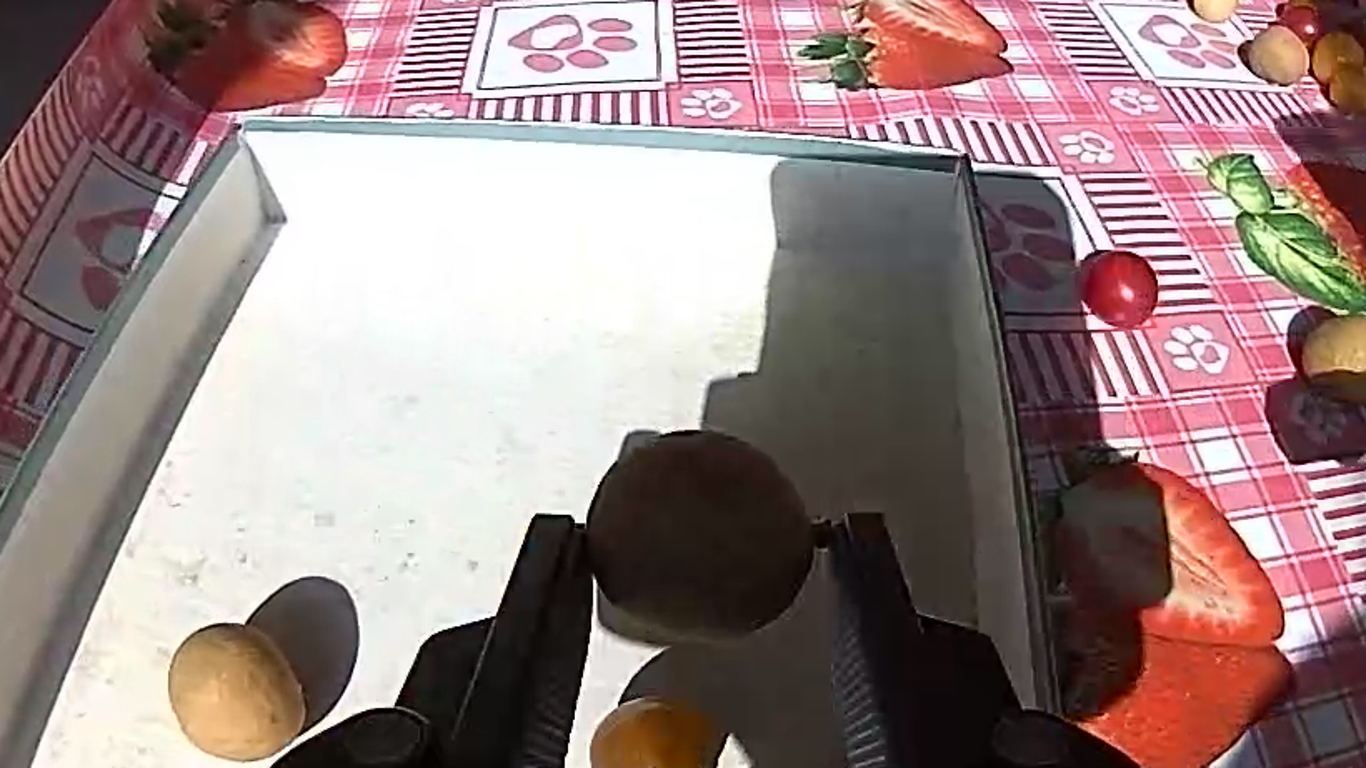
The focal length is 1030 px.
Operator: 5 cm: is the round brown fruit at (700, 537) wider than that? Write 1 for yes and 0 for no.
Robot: 0
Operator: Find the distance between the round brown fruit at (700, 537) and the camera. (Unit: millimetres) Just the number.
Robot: 110
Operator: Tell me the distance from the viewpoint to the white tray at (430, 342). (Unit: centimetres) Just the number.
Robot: 25.6
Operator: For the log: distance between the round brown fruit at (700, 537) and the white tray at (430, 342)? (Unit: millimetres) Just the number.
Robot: 162
